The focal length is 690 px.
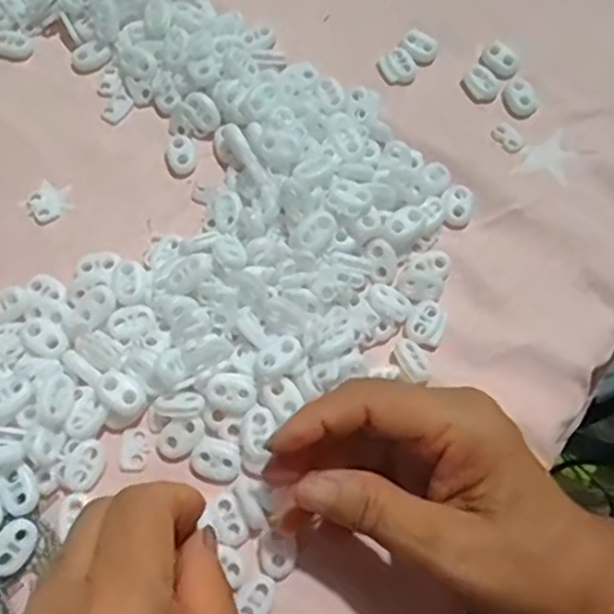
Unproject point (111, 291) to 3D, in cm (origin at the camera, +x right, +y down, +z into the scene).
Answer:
(-9.2, -0.8, 32.7)

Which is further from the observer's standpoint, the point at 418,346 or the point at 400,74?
the point at 400,74

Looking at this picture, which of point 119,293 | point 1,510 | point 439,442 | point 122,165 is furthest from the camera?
point 122,165

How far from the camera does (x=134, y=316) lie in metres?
0.327

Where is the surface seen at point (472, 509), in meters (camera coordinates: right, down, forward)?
(0.060, 0.073, 0.253)

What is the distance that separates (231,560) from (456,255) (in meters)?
0.179

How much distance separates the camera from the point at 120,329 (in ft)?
1.068

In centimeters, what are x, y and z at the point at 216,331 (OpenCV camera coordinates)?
(-4.2, 1.1, 32.2)

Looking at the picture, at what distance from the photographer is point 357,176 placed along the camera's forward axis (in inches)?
13.55

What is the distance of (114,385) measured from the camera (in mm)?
307

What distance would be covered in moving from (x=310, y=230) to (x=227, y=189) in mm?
56

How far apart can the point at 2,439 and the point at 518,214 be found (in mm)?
269

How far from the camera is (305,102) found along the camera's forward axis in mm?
359

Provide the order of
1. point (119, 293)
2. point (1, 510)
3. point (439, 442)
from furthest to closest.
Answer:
point (119, 293)
point (1, 510)
point (439, 442)

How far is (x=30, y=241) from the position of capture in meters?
0.348

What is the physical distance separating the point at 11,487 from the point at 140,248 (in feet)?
0.404

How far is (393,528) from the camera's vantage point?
25.5cm

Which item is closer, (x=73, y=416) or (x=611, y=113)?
(x=73, y=416)

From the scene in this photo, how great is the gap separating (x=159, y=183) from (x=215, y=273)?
0.068m

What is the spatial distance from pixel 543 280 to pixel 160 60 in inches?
9.19

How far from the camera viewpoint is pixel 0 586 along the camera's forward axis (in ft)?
0.952

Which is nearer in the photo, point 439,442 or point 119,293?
point 439,442

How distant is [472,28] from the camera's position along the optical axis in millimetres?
390
